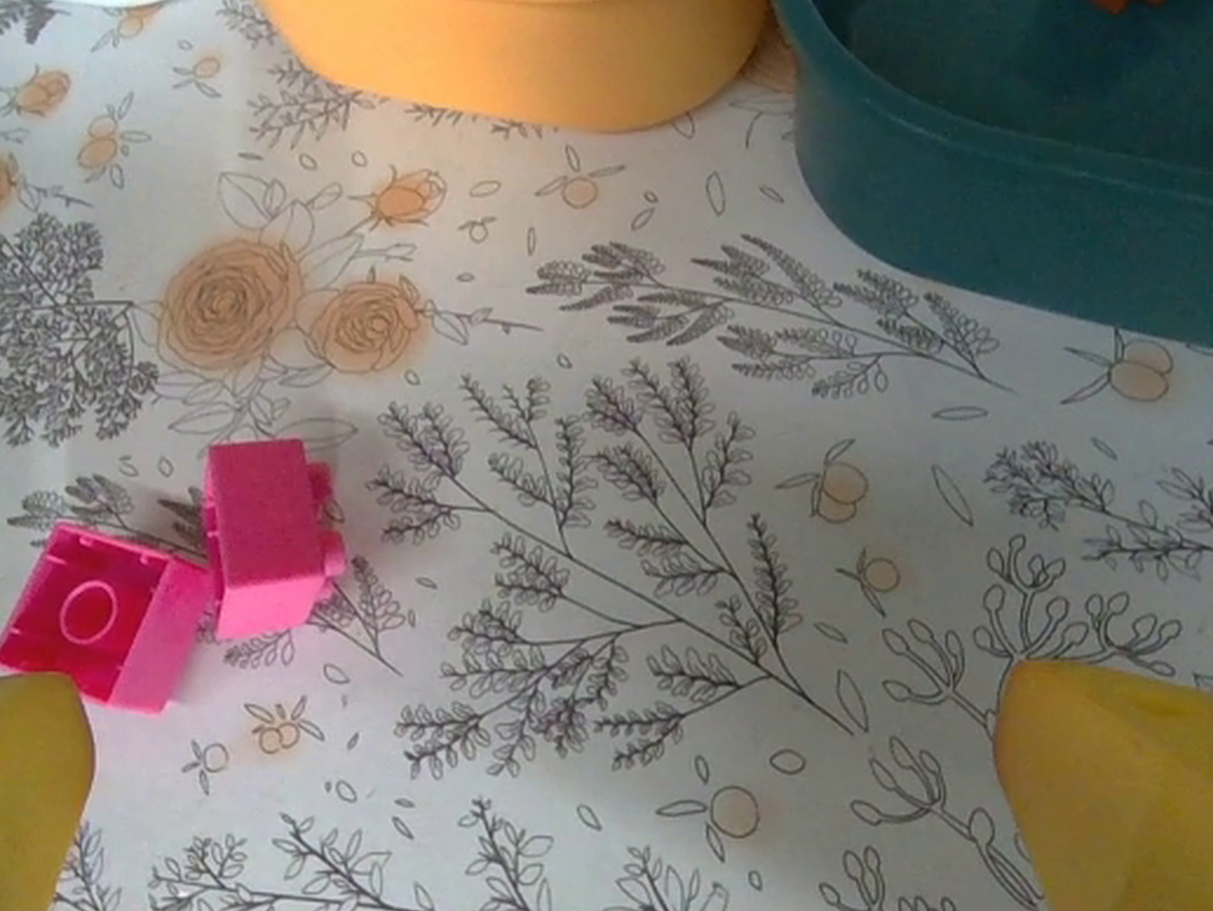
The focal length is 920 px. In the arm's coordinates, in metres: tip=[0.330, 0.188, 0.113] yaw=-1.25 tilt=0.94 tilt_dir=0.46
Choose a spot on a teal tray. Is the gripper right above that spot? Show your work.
Teal tray: at (1024, 144)
Where the gripper would land: (633, 778)
Offset right in the image ≈ 0.075 m
Offset up in the image ≈ 0.085 m
Image right, in the arm's axes = (cos(yaw), sin(yaw)) = (cos(-1.25), sin(-1.25)) = (0.315, -0.949)
Image up, in the arm's axes = (-sin(yaw), cos(yaw)) = (0.949, 0.315)
Move = offset right × image right + offset up × image up = 0.075 × (0.315, -0.949) + 0.085 × (0.949, 0.315) = (0.104, -0.044) m
Goal = tip + move = (0.330, 0.188) + (0.104, -0.044) = (0.434, 0.144) m
Distance to move = √(0.104² + (-0.044)²) = 0.113 m
Lined up (within 0.02 m)? 0.113 ≥ 0.02, so no
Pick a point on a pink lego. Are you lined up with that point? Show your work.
Pink lego: at (106, 613)
Where the gripper would land: (633, 778)
Offset right in the image ≈ -0.105 m
Offset up in the image ≈ 0.032 m
Image right, in the arm's axes = (cos(yaw), sin(yaw)) = (cos(-1.25), sin(-1.25)) = (0.315, -0.949)
Image up, in the arm's axes = (-sin(yaw), cos(yaw)) = (0.949, 0.315)
Move = offset right × image right + offset up × image up = -0.105 × (0.315, -0.949) + 0.032 × (0.949, 0.315) = (-0.003, 0.110) m
Goal = tip + move = (0.330, 0.188) + (-0.003, 0.110) = (0.327, 0.298) m
Distance to move = √((-0.003)² + 0.110²) = 0.110 m
Lined up (within 0.02 m)? 0.110 ≥ 0.02, so no
